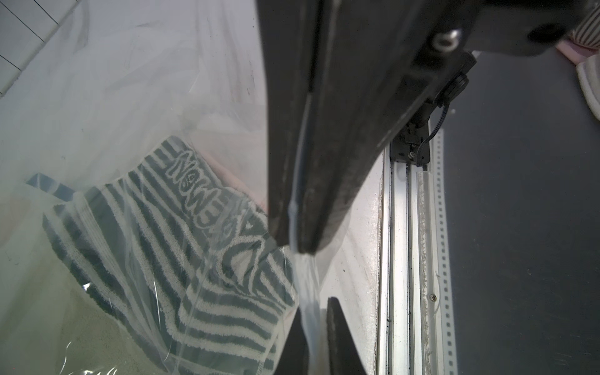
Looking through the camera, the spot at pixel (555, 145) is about 410 mm away.
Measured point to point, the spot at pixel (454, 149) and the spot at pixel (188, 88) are 511 mm apart.
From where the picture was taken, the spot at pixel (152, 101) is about 381 mm away.
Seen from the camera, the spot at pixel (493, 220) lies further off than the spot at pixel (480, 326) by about 53 mm.
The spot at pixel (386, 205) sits 351 mm from the camera.
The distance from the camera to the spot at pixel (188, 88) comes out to 396 mm.
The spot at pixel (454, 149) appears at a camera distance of 393 mm.
